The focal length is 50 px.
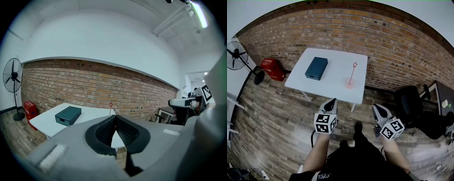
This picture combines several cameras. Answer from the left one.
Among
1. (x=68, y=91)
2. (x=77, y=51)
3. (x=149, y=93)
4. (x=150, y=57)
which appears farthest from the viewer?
(x=149, y=93)

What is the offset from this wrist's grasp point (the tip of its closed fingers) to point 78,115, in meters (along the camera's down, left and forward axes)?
(0.189, 0.348, 0.319)

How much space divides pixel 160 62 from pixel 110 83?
118.3 centimetres

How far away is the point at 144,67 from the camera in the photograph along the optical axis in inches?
30.73

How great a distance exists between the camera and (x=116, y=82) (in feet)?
2.710

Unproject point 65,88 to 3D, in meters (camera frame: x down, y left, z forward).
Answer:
(-0.021, 0.746, 0.654)

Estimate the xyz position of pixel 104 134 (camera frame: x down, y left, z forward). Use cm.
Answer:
(6.3, 1.3, 6.3)

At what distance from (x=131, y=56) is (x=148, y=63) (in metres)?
0.367

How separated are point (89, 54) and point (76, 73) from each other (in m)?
0.334

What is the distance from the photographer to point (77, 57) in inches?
22.14

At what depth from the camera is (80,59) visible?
63.0cm

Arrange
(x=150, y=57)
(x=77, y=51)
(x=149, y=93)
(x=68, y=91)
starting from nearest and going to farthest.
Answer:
(x=77, y=51), (x=68, y=91), (x=150, y=57), (x=149, y=93)

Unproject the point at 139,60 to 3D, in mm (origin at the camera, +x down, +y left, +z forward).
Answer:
(-478, -407, 748)

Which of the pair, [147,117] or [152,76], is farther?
[147,117]

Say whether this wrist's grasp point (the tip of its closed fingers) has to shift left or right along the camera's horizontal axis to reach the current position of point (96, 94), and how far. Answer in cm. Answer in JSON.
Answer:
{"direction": "left", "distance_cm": 26.7}

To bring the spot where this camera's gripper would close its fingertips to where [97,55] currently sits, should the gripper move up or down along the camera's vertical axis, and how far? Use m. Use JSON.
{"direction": "up", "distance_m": 0.505}

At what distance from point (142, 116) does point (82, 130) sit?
1.255m

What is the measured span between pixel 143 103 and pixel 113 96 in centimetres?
64.4

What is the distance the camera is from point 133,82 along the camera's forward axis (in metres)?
0.894

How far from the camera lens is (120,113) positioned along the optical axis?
868 mm

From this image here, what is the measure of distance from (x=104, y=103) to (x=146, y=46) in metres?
1.332

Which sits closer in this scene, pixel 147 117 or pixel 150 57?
pixel 150 57

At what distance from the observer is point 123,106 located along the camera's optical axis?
87.7cm

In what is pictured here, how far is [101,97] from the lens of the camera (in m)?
0.786

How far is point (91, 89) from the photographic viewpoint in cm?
74.9

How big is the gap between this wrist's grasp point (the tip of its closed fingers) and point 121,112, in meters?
0.850
